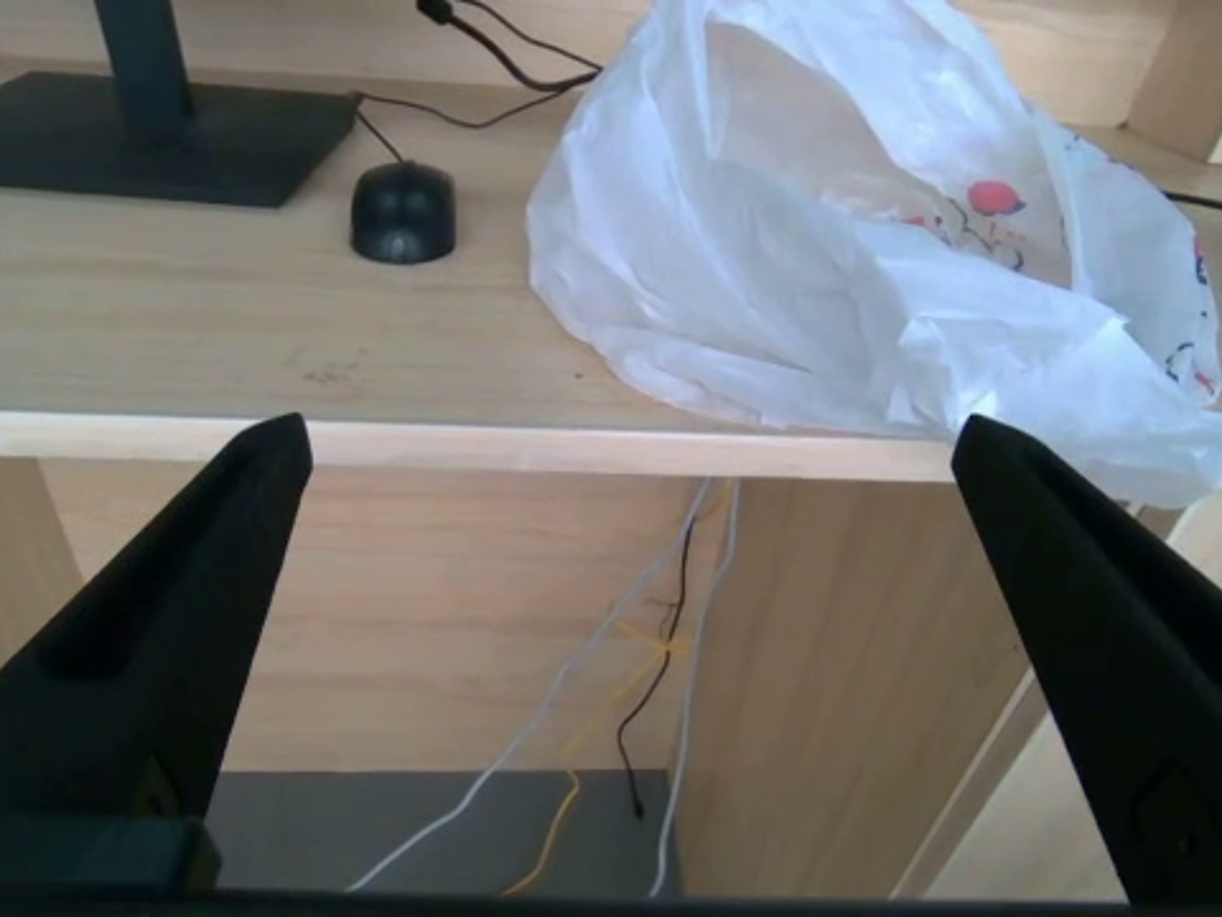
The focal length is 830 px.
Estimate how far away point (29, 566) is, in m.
0.884
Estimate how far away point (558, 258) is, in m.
0.369
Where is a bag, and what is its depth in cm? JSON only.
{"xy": [846, 253], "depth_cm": 23.9}
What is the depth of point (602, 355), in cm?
33.9
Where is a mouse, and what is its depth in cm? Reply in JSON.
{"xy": [406, 233], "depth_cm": 40.4}
